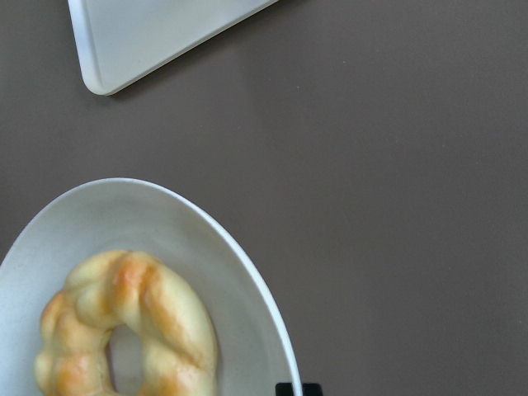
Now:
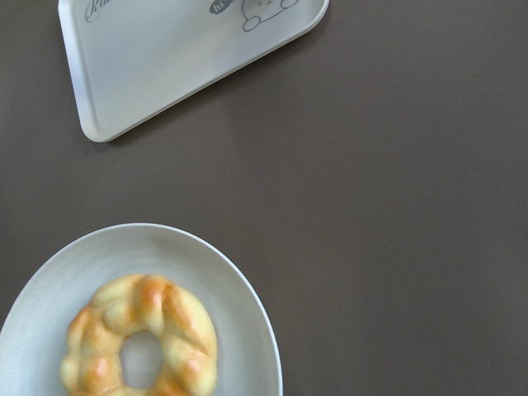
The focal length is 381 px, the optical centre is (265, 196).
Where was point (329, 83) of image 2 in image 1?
[340, 43]
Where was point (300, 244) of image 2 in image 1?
[307, 213]
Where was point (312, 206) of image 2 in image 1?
[320, 174]
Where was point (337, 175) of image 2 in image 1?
[348, 140]
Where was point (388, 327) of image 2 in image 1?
[399, 299]
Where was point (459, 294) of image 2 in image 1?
[475, 263]
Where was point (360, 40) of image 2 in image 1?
out of view
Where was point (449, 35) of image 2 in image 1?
out of view
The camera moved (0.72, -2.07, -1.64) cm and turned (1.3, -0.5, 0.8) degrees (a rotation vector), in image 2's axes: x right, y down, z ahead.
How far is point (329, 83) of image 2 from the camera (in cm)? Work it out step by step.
Same point in image 1: (340, 43)
Lens distortion: small
Corrected for the turn = (340, 43) rotated by (-1.3, 0.5, -0.8) degrees = (341, 52)
Disparity in y = 52 − 83 = -31 px
Pixels from centre = 52 − 196 = -144 px
Depth = (focal length × move down − pixels from centre × move ahead) ÷ disparity = (381 × (-2.07) − (-144) × (-1.64)) ÷ (-31) = (-788.67 − 236.16) ÷ (-31) = -1024.83 ÷ (-31) = 33.1 cm
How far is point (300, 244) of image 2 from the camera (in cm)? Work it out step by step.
Same point in image 1: (307, 213)
Lens distortion: small
Corrected for the turn = (307, 213) rotated by (-1.3, 0.5, -0.8) degrees = (311, 221)
Disparity in y = 221 − 244 = -23 px
Pixels from centre = 221 − 196 = 25 px
Depth = (focal length × move down − pixels from centre × move ahead) ÷ disparity = (381 × (-2.07) − 25 × (-1.64)) ÷ (-23) = (-788.67 − (-41)) ÷ (-23) = -747.67 ÷ (-23) = 32.5 cm
